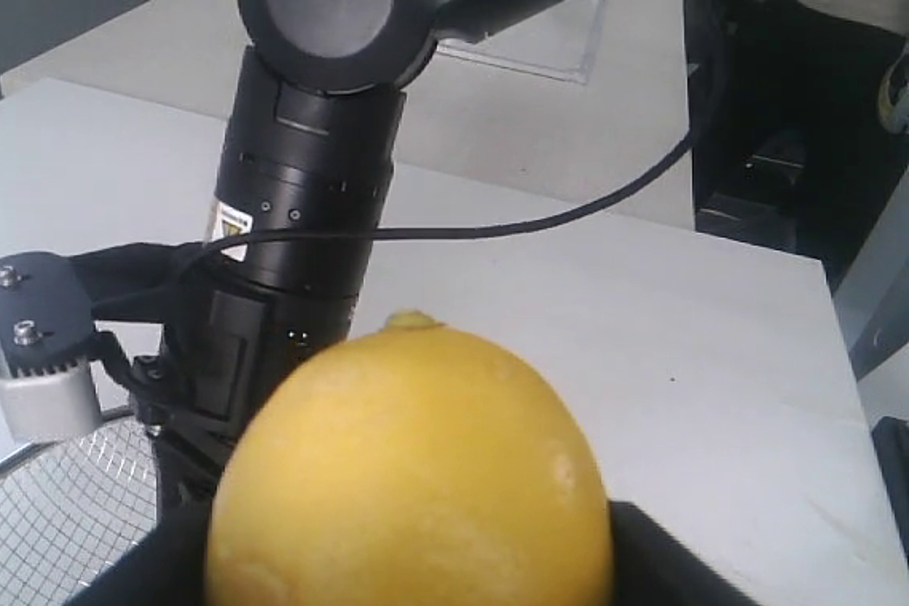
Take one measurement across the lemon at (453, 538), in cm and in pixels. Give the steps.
True size ≈ 5.2 cm
Opposite edges: (208, 538), (611, 538)
Size in pixels = 611 − 208 = 403 px
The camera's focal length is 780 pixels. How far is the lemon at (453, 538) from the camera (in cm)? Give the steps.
Distance = focal length × true size / size in pixels = 780 × 5.2 / 403 = 10.1 cm
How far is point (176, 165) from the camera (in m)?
0.716
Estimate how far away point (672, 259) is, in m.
0.635
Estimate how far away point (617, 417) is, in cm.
48.2
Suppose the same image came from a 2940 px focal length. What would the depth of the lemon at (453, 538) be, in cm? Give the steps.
Distance = focal length × true size / size in pixels = 2940 × 5.2 / 403 = 37.9 cm
